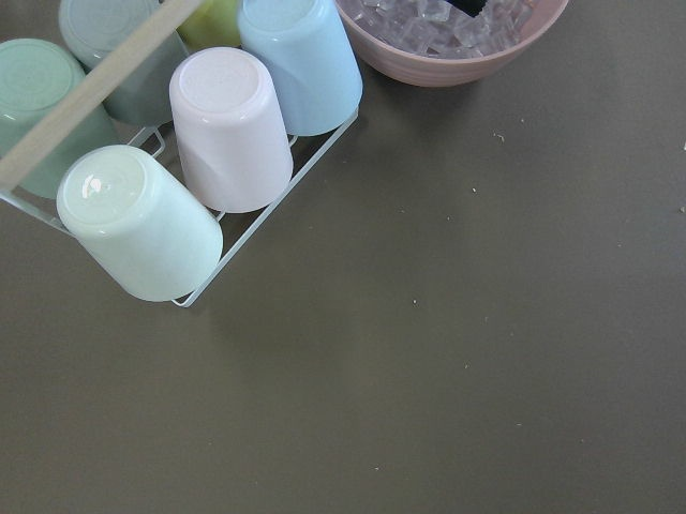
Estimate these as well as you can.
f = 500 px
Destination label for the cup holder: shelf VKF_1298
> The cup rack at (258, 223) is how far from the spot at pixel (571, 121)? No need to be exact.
29 cm
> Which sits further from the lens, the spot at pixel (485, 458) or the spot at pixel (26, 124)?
the spot at pixel (485, 458)
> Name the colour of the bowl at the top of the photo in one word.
Pink
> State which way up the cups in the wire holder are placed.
Upside down
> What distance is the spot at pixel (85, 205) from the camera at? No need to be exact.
26 cm
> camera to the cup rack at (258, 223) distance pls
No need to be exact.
43 cm
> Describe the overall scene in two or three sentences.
Several pastel-coloured cups sit in a white wire rack with a wooden handle at the upper left. A round container of clear, ice-like chunks is at the top, with a black object resting in it. The rest of the view is a plain dark surface scattered with a few small crumbs.
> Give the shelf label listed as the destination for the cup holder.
Shelf VKF_1298
